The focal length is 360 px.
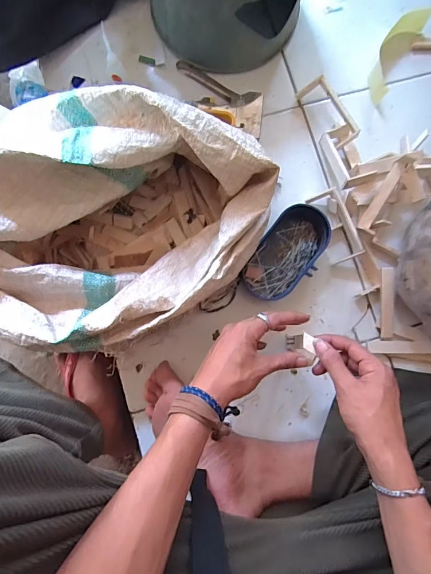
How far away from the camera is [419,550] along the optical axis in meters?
0.32

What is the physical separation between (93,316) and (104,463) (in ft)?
0.74

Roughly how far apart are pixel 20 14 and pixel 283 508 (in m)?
0.77

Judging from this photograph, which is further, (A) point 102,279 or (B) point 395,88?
(B) point 395,88

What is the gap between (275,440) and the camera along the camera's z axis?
50.7 cm

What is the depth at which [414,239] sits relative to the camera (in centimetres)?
48.0

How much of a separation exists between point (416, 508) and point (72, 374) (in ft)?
1.67

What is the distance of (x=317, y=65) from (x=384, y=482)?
2.023 feet

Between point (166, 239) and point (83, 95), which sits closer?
point (83, 95)

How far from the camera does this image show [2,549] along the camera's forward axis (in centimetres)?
23.8

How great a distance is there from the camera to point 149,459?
0.33 metres

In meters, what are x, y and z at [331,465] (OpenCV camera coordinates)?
(0.151, 0.232, 0.466)

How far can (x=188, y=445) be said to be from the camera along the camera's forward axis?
33.8cm

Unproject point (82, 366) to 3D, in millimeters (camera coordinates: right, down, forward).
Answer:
(-219, 132, 593)

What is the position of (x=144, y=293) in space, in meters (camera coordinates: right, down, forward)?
(-0.086, 0.007, 0.438)

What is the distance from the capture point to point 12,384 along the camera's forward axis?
45.0 centimetres

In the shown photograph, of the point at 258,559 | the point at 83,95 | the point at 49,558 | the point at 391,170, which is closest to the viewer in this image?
the point at 49,558

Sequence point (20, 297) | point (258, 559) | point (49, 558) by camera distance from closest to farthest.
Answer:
point (49, 558) → point (258, 559) → point (20, 297)

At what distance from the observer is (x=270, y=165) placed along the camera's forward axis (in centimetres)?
40.5

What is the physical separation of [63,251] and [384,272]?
514mm

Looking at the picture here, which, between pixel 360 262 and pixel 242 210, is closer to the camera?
pixel 242 210

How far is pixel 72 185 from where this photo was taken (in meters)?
0.45

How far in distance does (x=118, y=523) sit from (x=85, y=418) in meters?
0.21
